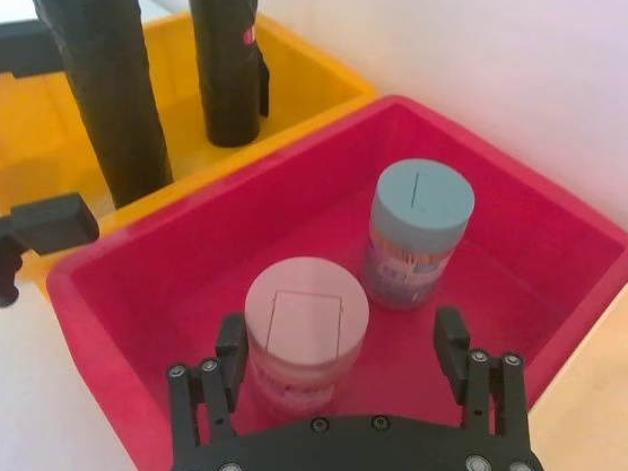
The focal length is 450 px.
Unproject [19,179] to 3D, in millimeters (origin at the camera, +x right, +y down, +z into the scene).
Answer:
(-207, -40, 314)

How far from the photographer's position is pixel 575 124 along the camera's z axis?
27.0 cm

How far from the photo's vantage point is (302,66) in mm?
333

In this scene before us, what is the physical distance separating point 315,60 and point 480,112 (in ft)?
0.41

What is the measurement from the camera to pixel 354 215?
31.4 cm

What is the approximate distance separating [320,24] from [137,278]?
0.27 m

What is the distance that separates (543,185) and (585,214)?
27mm

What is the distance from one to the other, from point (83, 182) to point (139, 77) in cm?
12.5

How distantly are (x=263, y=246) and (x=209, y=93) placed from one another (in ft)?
0.39

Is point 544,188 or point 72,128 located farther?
point 72,128

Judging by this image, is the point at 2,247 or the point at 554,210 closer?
the point at 2,247

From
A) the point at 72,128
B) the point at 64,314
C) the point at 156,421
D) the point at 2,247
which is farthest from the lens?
the point at 72,128

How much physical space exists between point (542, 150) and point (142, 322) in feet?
0.90

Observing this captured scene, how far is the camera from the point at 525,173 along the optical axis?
0.834 ft

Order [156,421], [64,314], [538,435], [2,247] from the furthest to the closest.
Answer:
[538,435] > [64,314] > [156,421] > [2,247]

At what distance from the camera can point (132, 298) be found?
9.08 inches

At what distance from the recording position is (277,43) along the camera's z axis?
0.34 metres

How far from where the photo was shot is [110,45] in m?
0.20

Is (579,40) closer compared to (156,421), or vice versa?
(156,421)

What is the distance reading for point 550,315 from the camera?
0.27m

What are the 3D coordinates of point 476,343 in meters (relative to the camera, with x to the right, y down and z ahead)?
(0.096, 0.064, 0.259)

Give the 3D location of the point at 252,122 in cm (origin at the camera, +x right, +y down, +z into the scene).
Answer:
(-4.7, -8.7, 34.2)

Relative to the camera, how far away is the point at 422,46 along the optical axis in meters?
0.32
